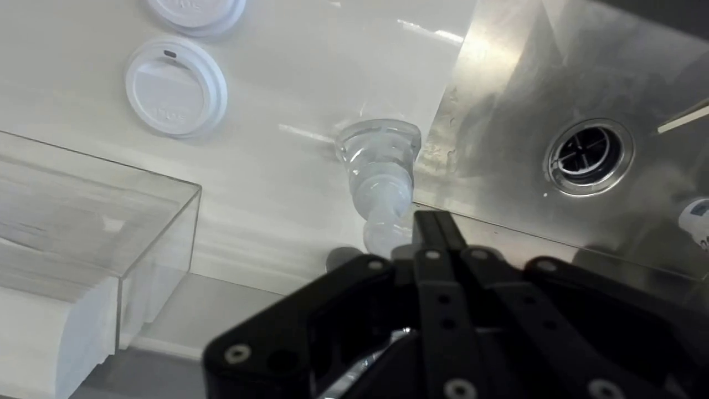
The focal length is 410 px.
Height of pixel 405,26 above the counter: 0.0 in
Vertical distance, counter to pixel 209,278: 0.0 in
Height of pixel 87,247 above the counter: 4.9 in
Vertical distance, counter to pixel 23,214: 3.8 in
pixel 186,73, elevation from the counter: 0.7 in
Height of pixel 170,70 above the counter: 0.7 in
